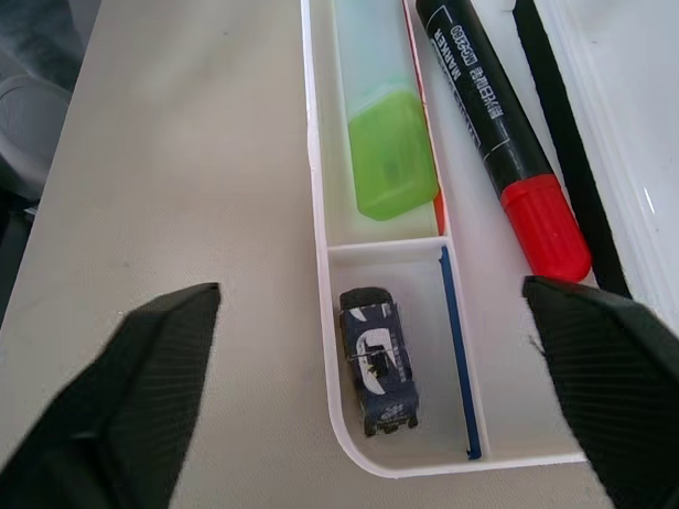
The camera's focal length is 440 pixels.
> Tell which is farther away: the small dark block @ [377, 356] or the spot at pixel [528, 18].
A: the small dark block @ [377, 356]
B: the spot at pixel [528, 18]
B: the spot at pixel [528, 18]
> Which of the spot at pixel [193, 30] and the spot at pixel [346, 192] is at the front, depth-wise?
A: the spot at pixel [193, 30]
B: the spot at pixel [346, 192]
B: the spot at pixel [346, 192]
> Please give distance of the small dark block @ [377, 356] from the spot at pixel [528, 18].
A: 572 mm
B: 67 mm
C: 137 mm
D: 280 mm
C: 137 mm
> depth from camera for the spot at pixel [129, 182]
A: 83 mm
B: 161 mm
B: 161 mm
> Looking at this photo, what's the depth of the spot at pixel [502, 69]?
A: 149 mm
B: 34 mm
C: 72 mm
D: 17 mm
A: 149 mm
